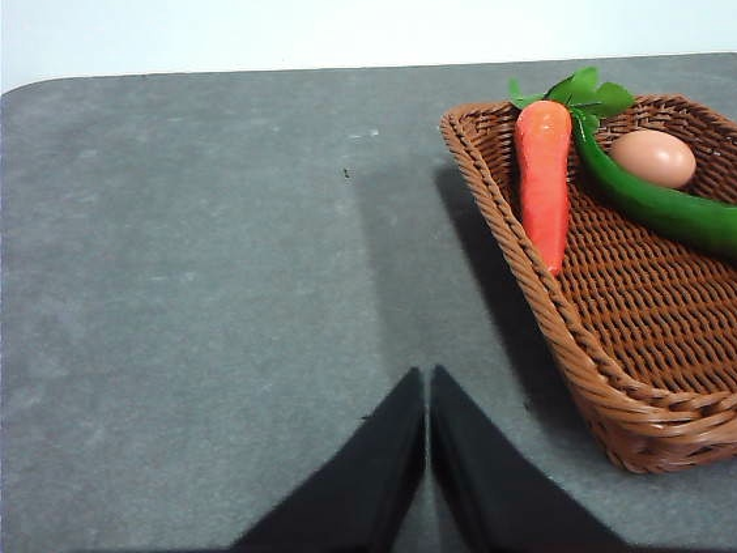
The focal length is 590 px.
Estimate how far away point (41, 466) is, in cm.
24.6
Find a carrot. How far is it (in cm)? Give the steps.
Pixel: (545, 181)
Edge pixels: (519, 188), (567, 188)
Apparent span = 567 - 519 = 48 px
Real span ~ 2.9 cm
Depth = focal length * real span / apparent span = 590 * 2.9 / 48 = 35.6 cm
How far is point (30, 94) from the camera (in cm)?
62.9
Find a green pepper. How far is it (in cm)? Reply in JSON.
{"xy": [680, 217], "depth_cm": 36.0}
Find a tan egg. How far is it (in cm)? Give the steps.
Pixel: (652, 157)
Edge pixels: (613, 141), (694, 171)
Apparent span = sqrt((694 - 613)**2 + (171 - 141)**2) = 86 px
Real span ~ 5.7 cm
Depth = focal length * real span / apparent span = 590 * 5.7 / 86 = 39.1 cm
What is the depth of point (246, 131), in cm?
55.0
